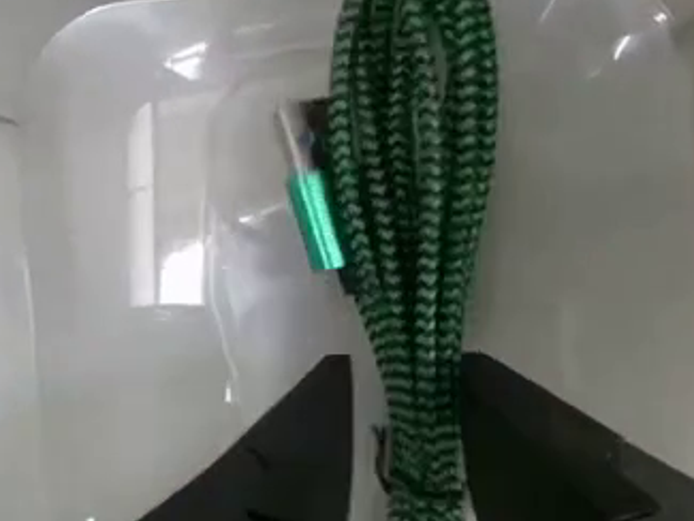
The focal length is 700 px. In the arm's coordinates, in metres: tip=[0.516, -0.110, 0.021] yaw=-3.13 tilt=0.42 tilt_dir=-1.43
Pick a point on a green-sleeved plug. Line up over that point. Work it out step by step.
Green-sleeved plug: pixel (308, 199)
Spot straight below the gripper: (420, 391)
Offset right in the picture: about -0.018 m
Offset up in the picture: about 0.030 m
Picture right, in the arm's axes = (cos(yaw), sin(yaw)) = (cos(-3.13), sin(-3.13)) = (-1.000, -0.012)
Picture up, in the arm's axes = (-sin(yaw), cos(yaw)) = (0.012, -1.000)
Move = offset right * picture right + offset up * picture up = -0.018 * (-1.000, -0.012) + 0.030 * (0.012, -1.000) = (0.018, -0.030) m
New position = tip + move = (0.516, -0.110) + (0.018, -0.030) = (0.534, -0.140) m
Length of the move = sqrt(0.018^2 + (-0.030)^2) = 0.035 m
Lined up already (within 0.02 m)? 0.035 >= 0.02, so no
